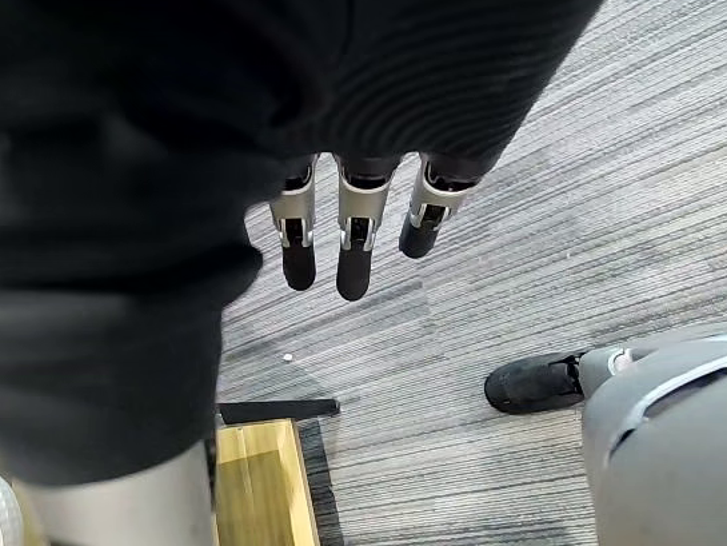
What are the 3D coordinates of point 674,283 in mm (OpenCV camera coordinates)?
(353, 14, 492)

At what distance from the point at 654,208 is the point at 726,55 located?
0.662ft

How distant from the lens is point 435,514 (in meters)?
0.527

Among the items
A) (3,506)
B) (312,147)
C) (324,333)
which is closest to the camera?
(312,147)

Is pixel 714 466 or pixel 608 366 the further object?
pixel 608 366

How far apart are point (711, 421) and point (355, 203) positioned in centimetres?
11.1

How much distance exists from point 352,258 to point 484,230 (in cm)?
46.4

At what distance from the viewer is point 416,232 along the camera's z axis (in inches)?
6.15

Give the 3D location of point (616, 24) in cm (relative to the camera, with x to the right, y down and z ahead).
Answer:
(33.2, -32.5, 58.6)

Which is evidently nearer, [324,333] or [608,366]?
[608,366]

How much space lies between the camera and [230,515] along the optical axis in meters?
0.510

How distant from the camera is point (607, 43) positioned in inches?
23.04

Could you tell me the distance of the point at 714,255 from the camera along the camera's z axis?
0.484m

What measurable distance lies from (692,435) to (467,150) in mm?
95

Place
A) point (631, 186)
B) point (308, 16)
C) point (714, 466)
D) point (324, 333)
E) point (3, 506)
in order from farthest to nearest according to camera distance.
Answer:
point (324, 333) → point (631, 186) → point (3, 506) → point (714, 466) → point (308, 16)

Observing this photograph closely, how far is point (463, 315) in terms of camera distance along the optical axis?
0.573 meters

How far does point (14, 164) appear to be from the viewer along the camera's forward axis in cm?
3.5

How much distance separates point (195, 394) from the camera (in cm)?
5.6

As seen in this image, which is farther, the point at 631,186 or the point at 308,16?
the point at 631,186

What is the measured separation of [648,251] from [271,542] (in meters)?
0.592

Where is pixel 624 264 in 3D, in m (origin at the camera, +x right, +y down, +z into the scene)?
(0.311, -0.008, 0.514)

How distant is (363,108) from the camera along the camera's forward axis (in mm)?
65

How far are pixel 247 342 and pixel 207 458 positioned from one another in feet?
2.265
